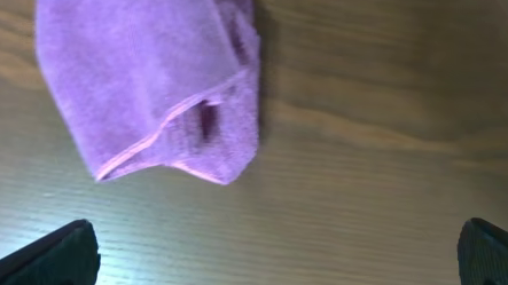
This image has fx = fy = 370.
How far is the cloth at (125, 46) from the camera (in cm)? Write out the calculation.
Physical size ≈ 14.3 cm
Opposite edges: (37, 46), (258, 46)
Size in pixels = 258 - 37 = 221 px
Distance from the camera = focal length * physical size / size in pixels = 370 * 14.3 / 221 = 23.9 cm
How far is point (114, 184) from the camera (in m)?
0.244
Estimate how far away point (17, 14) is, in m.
0.244
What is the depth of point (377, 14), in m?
0.278
